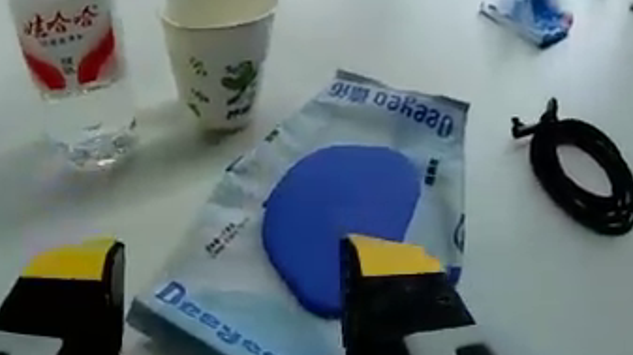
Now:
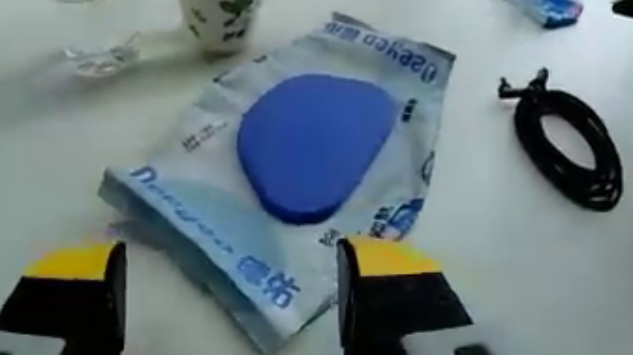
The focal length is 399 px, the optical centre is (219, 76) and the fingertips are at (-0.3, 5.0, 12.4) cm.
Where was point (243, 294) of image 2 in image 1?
out of view
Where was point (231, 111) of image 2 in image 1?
[251, 203]
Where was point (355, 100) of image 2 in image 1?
[376, 169]
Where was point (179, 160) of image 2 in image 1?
[205, 269]
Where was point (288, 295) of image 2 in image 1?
out of view
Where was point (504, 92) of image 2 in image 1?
[518, 132]
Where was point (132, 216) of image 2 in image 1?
[167, 342]
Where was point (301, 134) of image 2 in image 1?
[327, 217]
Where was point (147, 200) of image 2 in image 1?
[182, 326]
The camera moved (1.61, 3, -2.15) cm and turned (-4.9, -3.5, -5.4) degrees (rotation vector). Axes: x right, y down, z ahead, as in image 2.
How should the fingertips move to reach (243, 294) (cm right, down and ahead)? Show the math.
Match in image 1: out of view, so can't triangulate
Depth by eye ≈ 13.8 cm
Right of the camera ≈ 0.9 cm
Down from the camera ≈ 8.5 cm
From the fingertips = (right, down, depth) − fingertips = (0.9, 8.5, 13.8) − (-0.3, 5.0, 12.4) = (1.2, 3.5, 1.4) cm
Would the fingertips close on that exact spot? no
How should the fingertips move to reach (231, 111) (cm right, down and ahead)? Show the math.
Match in image 1: (251, 203)
Lens distortion: small
Without the rotation = (251, 203) rotated by (4.9, 3.5, 5.4) degrees = (264, 171)
Parallax in y = 171 − 111 = 60 px
Pixels from centre = 171 − 76 = 95 px
Depth = (focal length × move down − pixels from centre × move ahead) / parallax = (399 × 3 − 95 × (-2.15)) / 60 = (1197 − (-204.25)) / 60 = 1401.25 / 60 = 23.4 cm
Right of the camera = (x − centre x) × depth / focal length = (231 − 219) × 23.4 / 399 = 0.7 cm
Down from the camera = (y − centre y) × depth / focal length = (111 − 76) × 23.4 / 399 = 2.1 cm
From the fingertips = (right, down, depth) − fingertips = (0.7, 2.1, 23.4) − (-0.3, 5.0, 12.4) = (1.0, -2.9, 11.0) cm
Would the fingertips close on that exact spot? no
